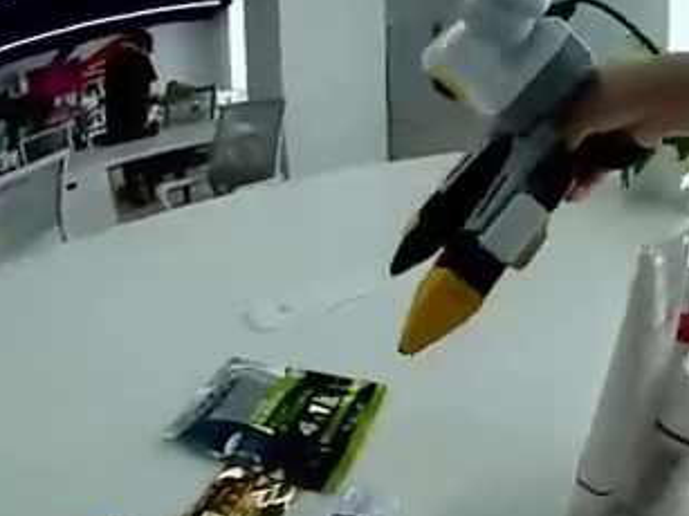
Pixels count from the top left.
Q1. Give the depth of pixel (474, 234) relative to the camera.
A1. 8.3 inches

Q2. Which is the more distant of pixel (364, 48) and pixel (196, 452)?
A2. pixel (364, 48)

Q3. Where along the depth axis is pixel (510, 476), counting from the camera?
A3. 11.0 inches

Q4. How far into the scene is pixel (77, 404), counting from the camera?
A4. 15.6 inches

